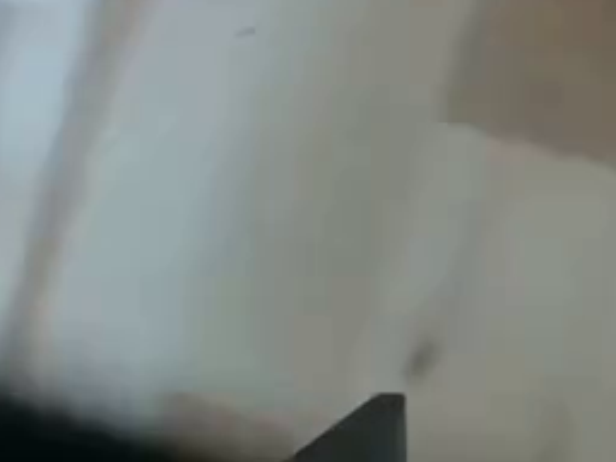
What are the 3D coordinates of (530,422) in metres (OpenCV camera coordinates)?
(0.044, 0.038, 0.149)

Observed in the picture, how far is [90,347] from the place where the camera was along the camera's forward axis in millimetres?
187

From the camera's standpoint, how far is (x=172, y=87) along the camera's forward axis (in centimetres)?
18.4

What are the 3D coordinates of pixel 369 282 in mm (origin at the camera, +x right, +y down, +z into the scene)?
(13, 11, 164)

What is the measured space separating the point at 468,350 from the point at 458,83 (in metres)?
0.055

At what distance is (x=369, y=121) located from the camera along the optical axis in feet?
0.548

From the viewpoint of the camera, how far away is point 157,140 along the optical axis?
185mm

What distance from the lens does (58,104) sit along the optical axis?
0.195 meters

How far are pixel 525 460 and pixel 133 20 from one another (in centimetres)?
13.0

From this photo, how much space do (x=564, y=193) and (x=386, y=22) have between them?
5.2cm

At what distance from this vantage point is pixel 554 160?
0.152m

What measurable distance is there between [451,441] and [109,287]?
8.5 cm

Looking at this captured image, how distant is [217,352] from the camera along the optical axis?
0.175m

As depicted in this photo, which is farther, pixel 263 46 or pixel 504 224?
pixel 263 46

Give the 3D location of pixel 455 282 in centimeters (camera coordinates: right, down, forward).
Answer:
(3.1, 1.1, 15.7)

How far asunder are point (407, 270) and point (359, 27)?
0.053 meters

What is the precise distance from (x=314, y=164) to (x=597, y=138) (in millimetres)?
60

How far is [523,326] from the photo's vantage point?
0.151m

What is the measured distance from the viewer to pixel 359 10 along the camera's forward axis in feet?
0.557

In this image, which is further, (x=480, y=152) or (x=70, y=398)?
(x=70, y=398)

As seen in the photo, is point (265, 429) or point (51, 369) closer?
point (265, 429)
